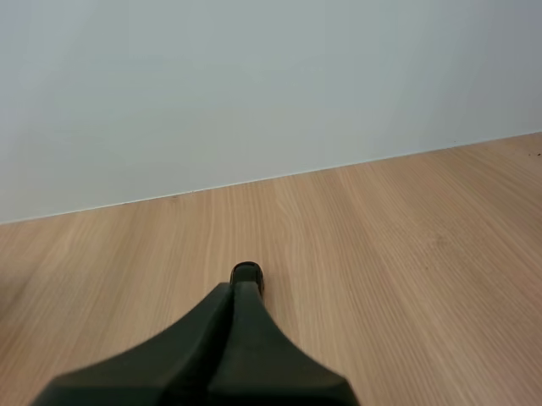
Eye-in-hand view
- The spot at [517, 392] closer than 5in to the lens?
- No
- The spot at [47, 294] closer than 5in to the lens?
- No
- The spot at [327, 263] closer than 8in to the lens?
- No
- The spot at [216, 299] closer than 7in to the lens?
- Yes
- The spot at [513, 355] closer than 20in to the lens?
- Yes
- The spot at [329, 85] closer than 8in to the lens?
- No
